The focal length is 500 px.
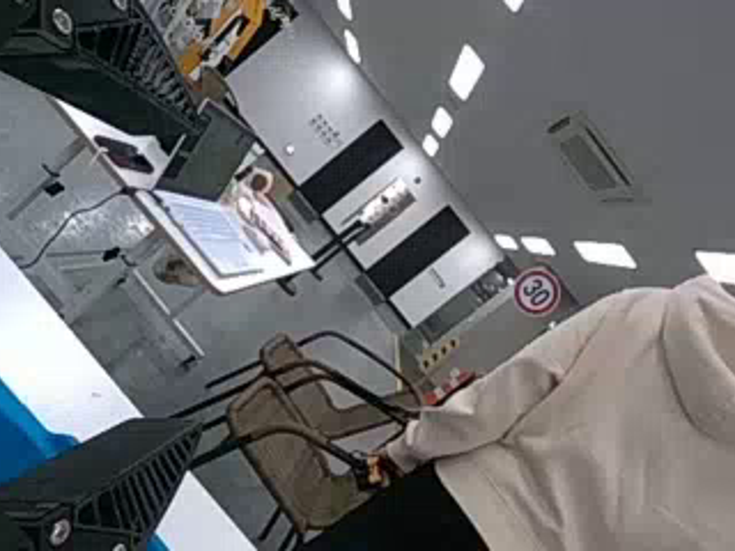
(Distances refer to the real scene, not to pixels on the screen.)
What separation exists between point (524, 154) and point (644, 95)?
2.358 metres

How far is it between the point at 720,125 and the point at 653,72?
457mm

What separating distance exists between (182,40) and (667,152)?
457.5 cm

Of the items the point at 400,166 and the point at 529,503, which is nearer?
the point at 529,503

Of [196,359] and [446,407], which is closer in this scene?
[446,407]

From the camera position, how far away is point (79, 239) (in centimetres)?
230.8

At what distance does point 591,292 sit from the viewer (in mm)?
6564

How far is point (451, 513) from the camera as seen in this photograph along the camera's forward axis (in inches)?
32.36

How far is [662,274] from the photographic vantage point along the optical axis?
4321mm

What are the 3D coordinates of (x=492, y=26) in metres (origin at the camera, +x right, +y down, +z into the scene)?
(0.996, -1.986, 3.908)

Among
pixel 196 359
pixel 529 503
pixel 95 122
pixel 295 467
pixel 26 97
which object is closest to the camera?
pixel 529 503

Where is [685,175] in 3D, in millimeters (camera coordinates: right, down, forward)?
(2011, -633, 3062)

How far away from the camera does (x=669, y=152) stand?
3.059 metres

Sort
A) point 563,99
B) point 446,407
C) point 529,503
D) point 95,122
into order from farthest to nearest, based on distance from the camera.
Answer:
point 563,99
point 95,122
point 446,407
point 529,503

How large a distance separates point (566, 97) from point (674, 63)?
1.222 meters

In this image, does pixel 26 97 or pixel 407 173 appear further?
pixel 407 173

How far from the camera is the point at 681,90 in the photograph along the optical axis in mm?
2593

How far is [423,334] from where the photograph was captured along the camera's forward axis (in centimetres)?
820.2

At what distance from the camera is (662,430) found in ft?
2.378

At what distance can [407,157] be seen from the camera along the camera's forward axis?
25.504ft

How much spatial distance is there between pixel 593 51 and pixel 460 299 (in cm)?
539.9

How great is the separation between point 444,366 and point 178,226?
712.0 cm

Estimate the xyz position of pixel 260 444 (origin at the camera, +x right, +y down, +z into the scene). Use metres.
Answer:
(-0.282, 0.448, 1.330)
